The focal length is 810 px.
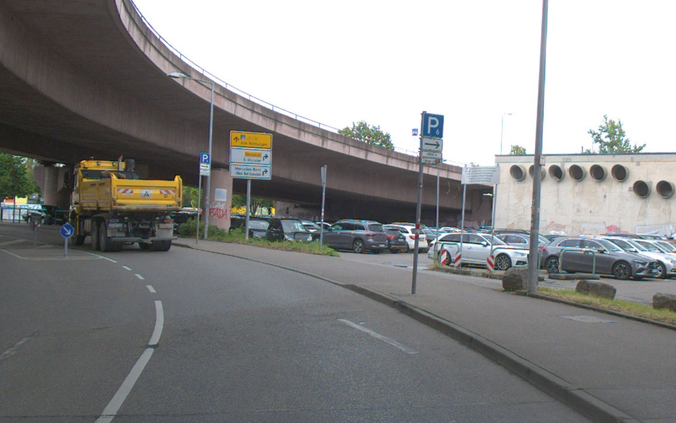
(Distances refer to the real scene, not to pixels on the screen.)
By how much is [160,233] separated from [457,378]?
910 inches

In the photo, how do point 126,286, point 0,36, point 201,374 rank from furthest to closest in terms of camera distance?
point 0,36 > point 126,286 > point 201,374

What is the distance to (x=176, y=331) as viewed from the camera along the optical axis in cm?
1113

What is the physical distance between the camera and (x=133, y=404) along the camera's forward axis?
6824 millimetres

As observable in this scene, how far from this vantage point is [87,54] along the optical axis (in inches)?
1422

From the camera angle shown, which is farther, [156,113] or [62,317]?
[156,113]

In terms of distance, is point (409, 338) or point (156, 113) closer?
point (409, 338)

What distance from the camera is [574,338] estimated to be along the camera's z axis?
9.68 metres

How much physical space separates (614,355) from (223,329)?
17.8 feet

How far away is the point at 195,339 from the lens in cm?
1045

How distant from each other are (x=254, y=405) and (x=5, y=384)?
2.57 meters

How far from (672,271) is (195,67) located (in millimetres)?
26321

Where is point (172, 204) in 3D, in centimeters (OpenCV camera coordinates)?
(-599, -23, 2946)

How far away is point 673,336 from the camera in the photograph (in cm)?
989

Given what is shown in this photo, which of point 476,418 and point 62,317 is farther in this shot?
point 62,317

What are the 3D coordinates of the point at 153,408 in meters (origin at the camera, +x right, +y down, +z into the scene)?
(-1.52, 1.55, 6.72)

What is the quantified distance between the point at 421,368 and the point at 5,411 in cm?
399

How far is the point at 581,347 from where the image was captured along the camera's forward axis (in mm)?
9012

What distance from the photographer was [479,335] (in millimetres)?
9892

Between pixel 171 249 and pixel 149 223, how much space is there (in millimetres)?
1290

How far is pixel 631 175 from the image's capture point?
53.1 m

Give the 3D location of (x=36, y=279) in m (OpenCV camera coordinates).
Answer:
(-7.13, 1.55, 19.42)

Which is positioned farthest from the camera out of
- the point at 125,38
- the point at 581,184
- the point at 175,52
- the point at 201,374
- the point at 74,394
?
the point at 581,184
